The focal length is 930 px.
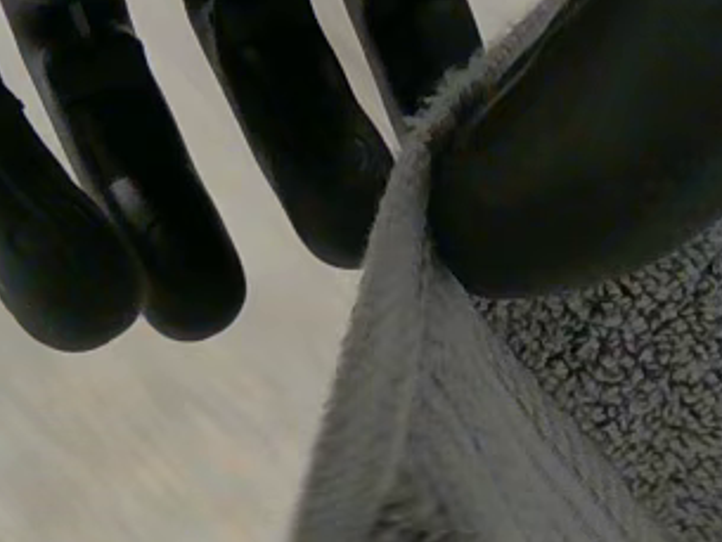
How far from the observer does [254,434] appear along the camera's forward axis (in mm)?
733

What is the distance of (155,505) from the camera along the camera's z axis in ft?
2.352

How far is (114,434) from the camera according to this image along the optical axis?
0.717 meters

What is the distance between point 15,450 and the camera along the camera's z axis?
0.706m

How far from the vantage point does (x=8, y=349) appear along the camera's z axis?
712 mm

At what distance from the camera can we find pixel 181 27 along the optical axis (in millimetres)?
751

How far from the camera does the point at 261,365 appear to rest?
738 mm
